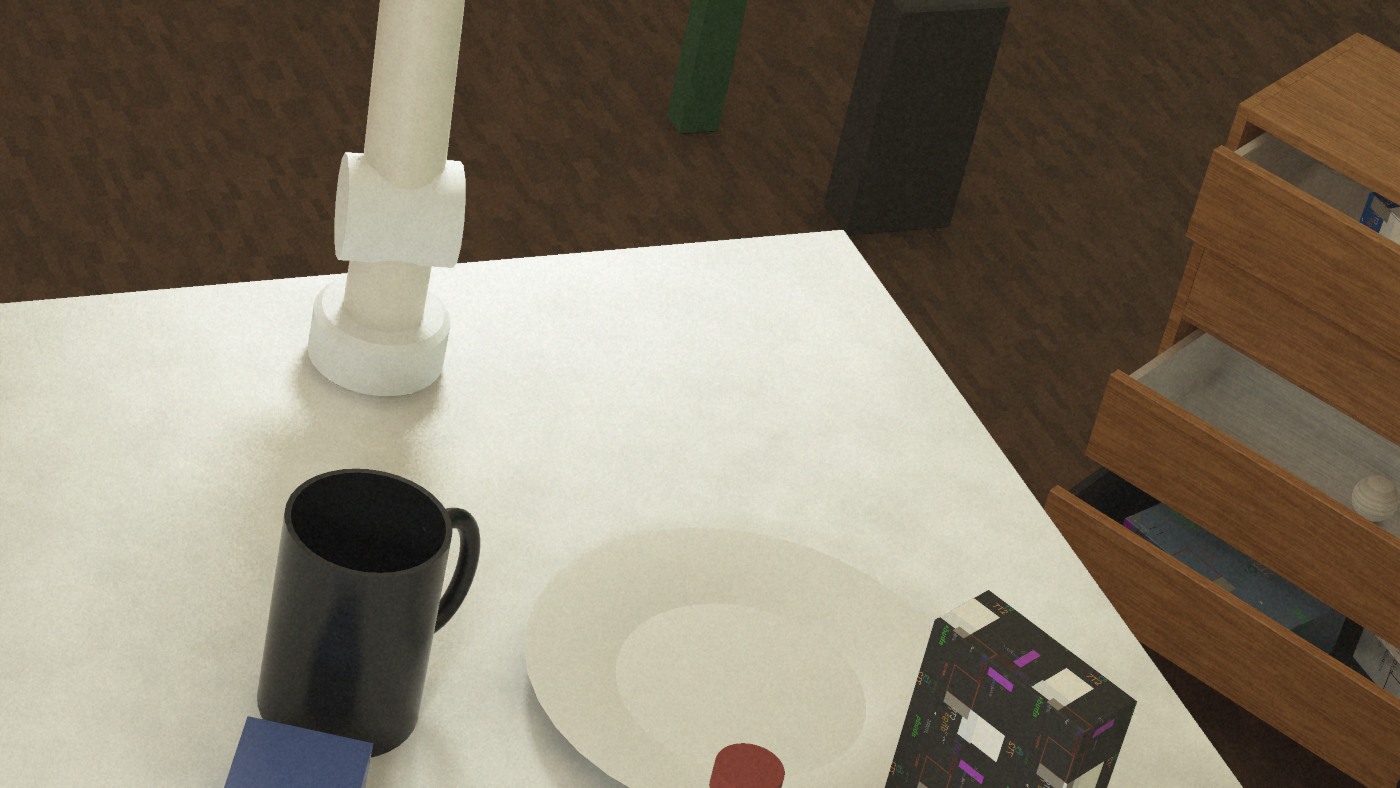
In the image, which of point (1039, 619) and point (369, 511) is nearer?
point (369, 511)

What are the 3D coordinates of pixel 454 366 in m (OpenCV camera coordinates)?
(-0.134, -0.015, 1.915)

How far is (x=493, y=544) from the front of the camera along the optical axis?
1.801 meters

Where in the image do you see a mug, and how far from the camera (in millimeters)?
[355,621], 1601 millimeters

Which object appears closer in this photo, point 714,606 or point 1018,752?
point 1018,752

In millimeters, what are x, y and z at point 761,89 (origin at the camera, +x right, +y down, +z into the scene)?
(67, -332, 3822)

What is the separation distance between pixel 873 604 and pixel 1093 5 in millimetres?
2410

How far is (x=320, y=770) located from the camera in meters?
1.592

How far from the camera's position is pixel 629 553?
70.61 inches

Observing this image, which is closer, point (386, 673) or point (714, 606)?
point (386, 673)

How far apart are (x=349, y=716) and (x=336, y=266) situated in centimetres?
180.6

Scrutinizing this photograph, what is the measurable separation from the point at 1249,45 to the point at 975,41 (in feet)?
2.275

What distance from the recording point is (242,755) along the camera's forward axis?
1590 mm

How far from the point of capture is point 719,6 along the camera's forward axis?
3626 mm

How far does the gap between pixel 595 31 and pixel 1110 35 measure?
2.054 ft

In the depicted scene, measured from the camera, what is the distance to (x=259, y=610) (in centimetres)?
172.6

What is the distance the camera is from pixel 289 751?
1598 mm

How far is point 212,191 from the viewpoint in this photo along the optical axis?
347.3 centimetres
